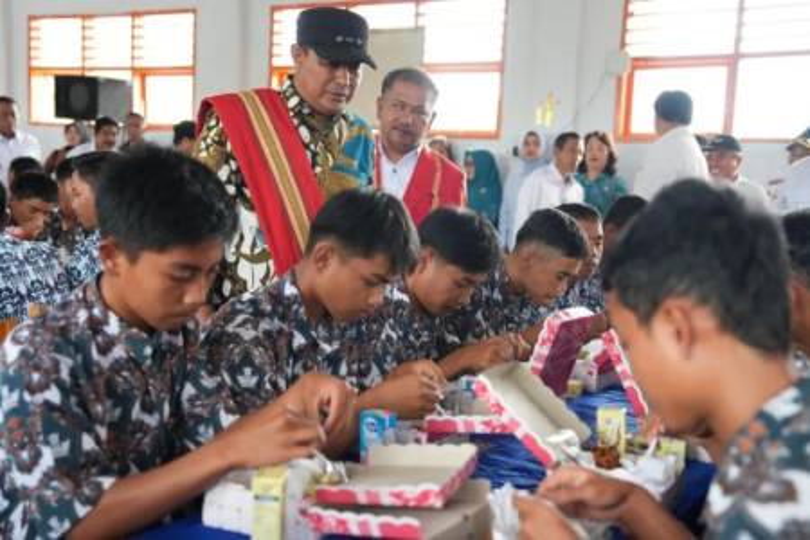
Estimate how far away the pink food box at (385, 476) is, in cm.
114.6
